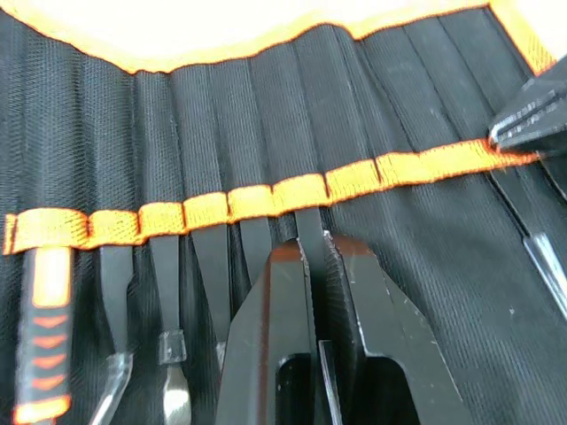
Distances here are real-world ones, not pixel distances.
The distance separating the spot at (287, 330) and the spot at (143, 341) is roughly 5.6 centimeters.
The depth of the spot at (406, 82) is 12.7 centimeters.
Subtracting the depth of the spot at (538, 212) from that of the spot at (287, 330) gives -4.6 centimeters.
